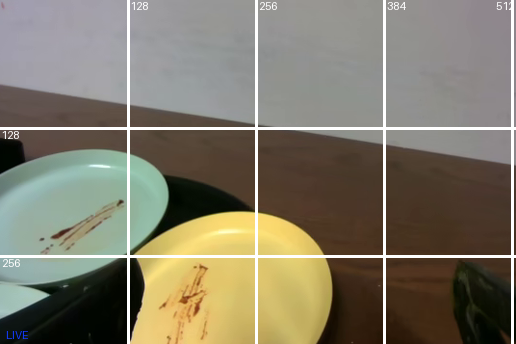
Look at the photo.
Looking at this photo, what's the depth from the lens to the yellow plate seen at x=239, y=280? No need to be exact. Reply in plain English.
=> It's roughly 0.28 m from the lens.
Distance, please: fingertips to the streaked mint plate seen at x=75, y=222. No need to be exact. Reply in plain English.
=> 0.32 m from the fingertips.
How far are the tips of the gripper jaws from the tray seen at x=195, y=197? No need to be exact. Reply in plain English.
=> Distance is 0.31 m.
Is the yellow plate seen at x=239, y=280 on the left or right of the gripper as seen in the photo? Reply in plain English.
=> Going by the photo, left.
